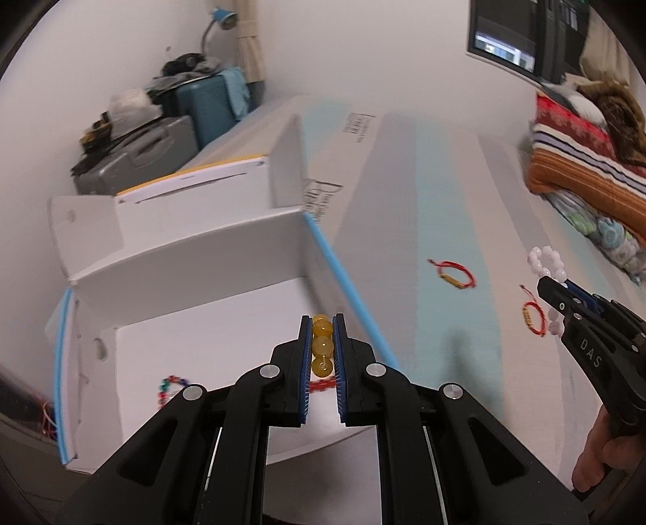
nearer to lens (the surface at (493, 340) / the surface at (487, 85)) - the surface at (493, 340)
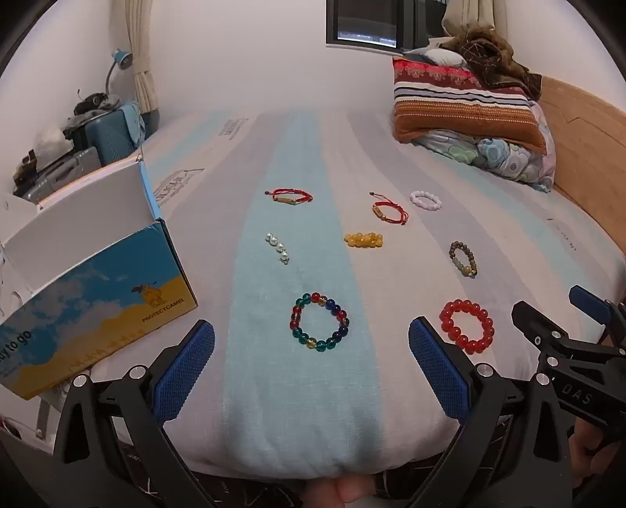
nearer to lens (the surface at (303, 277) / the surface at (186, 291)) - the surface at (186, 291)
